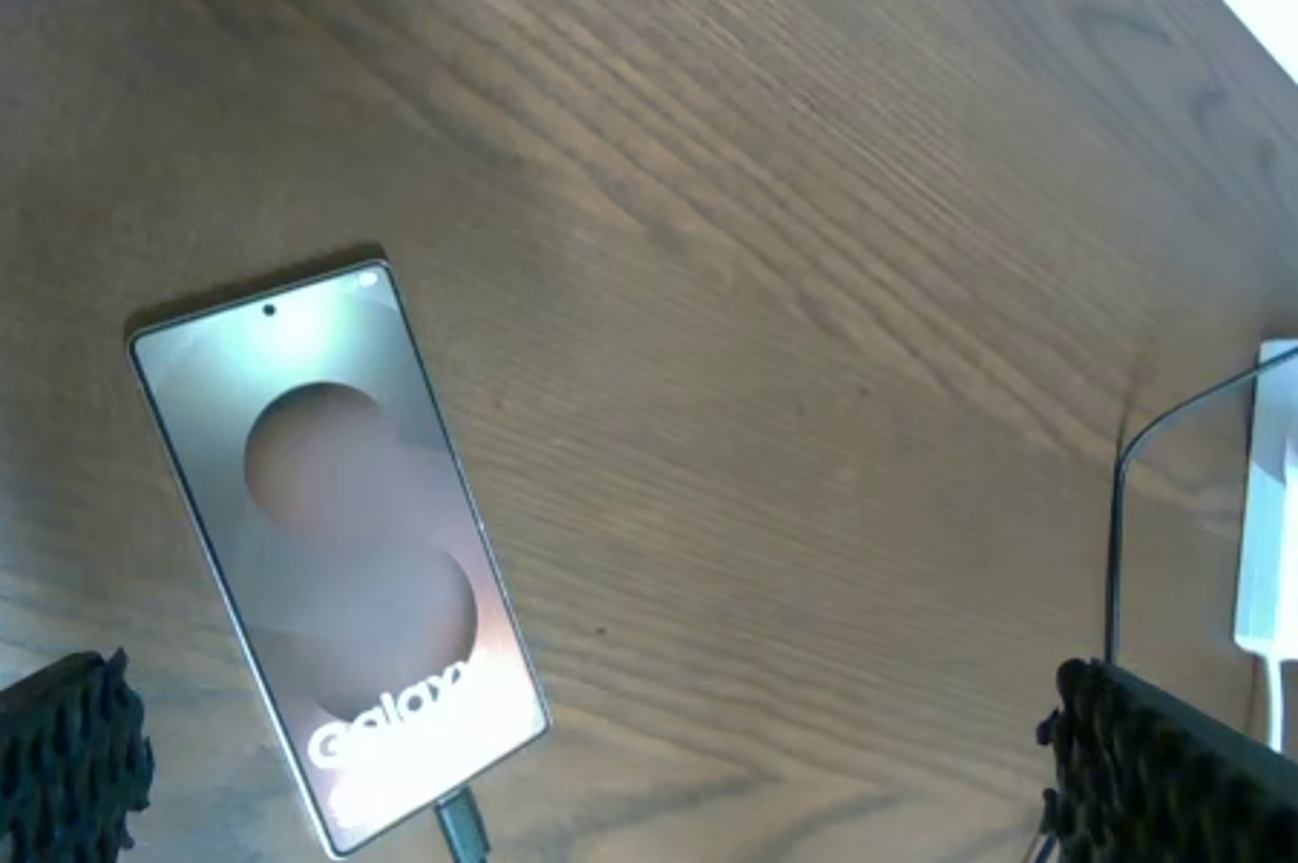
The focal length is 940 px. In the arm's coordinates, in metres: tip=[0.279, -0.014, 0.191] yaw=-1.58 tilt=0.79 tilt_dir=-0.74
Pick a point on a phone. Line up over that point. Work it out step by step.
Phone: at (283, 378)
Going straight down, the gripper lands at: (206, 556)
Error right in the image ≈ 0.018 m
Error up in the image ≈ 0.050 m
Image right, in the arm's axes = (cos(yaw), sin(yaw)) = (cos(-1.58), sin(-1.58)) = (-0.009, -1.000)
Image up, in the arm's axes = (-sin(yaw), cos(yaw)) = (1.000, -0.009)
Move = error right · image right + error up · image up = 0.018 · (-0.009, -1.000) + 0.050 · (1.000, -0.009) = (0.050, -0.018) m
Target = tip + move = (0.279, -0.014) + (0.050, -0.018) = (0.329, -0.032) m
Length of the move = √(0.050² + (-0.018)²) = 0.053 m
Already lined up (within 0.02 m)? 0.053 ≥ 0.02, so no
